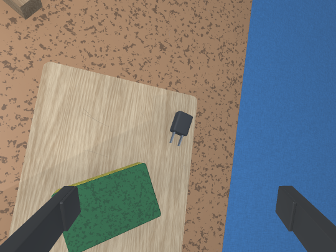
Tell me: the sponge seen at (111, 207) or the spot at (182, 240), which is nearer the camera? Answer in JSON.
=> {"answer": "sponge seen at (111, 207)"}
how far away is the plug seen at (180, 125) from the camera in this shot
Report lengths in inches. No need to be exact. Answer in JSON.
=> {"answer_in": 12}
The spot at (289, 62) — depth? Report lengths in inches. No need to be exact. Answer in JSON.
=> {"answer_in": 52}
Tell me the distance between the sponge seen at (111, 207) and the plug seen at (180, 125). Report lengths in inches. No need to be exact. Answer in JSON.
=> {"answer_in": 5}
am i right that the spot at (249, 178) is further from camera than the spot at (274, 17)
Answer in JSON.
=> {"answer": false}
